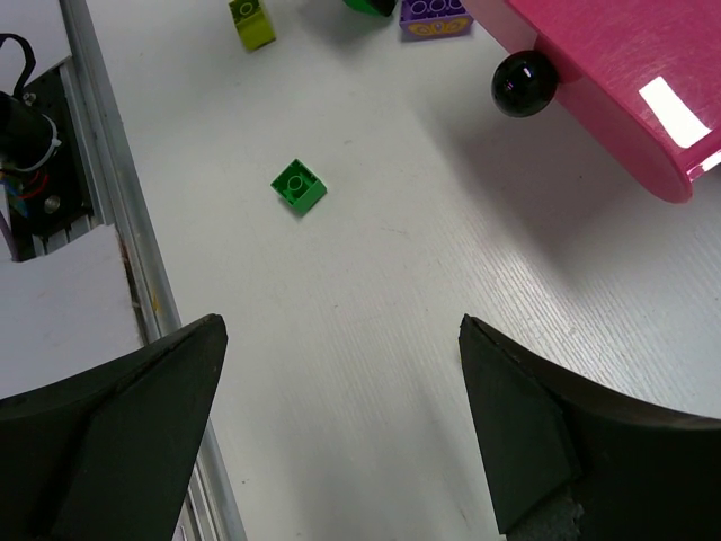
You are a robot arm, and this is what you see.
**Question:** Which side of the knob needs a block so the green lego located at (299,186) can't slide sideways into it, right or left, from the camera's view?
1. right
2. left
**Answer:** 2. left

**Question:** Suppose two copies of the knob slid sideways at the same speed in opposite directions. Which way, right or left, is the one that exits the photo first going?
1. left
2. right
**Answer:** 2. right

**Question:** Does a band rising from the image's bottom edge touch the knob before it touches the green lego located at (299,186)?
1. yes
2. no
**Answer:** 2. no

**Question:** Would the green lego located at (299,186) need a longer hook than the knob to pull it in to the camera?
1. yes
2. no
**Answer:** 1. yes

**Question:** Suppose a person claims the knob is closer to the lens than the green lego located at (299,186). Is that person wrong or right?
1. right
2. wrong
**Answer:** 1. right

